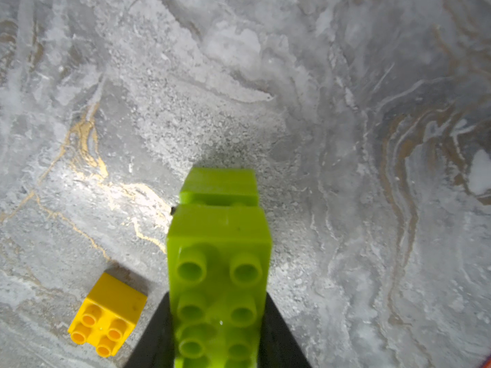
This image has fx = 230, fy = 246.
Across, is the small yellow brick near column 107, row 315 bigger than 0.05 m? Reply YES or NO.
NO

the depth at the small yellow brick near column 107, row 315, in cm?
12.7

